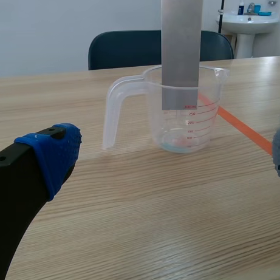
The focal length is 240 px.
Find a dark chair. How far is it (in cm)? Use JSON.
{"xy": [151, 46], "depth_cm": 71.8}
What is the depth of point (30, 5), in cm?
98.7
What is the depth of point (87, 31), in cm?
110.3
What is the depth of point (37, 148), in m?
0.083
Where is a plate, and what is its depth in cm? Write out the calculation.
Position in the image: (182, 46)
Endpoints: (161, 49), (200, 49)
Size in pixels = 200 - 161 = 39 px
Physical size ~ 4.2 cm
Distance = focal length * physical size / size in pixels = 240 * 4.2 / 39 = 25.8 cm
